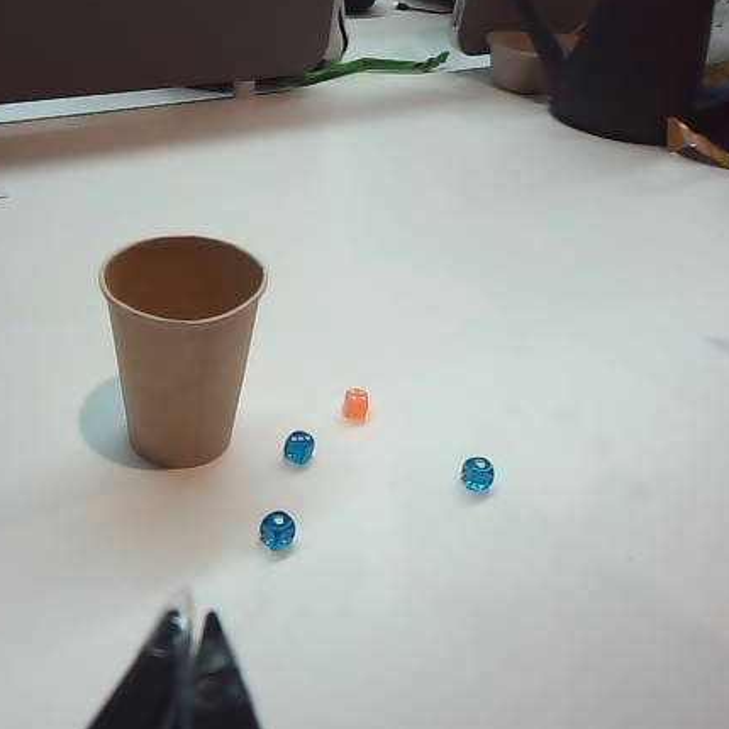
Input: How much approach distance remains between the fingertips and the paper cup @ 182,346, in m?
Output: 0.209 m
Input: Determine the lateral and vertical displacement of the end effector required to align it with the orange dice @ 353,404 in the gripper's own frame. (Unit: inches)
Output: 2.1 in right / 6.0 in down
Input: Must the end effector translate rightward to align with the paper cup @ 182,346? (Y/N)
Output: N
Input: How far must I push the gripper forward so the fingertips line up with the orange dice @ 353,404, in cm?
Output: 27.7 cm
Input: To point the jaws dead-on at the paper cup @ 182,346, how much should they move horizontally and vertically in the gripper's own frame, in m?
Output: 0.026 m left / 0.078 m down
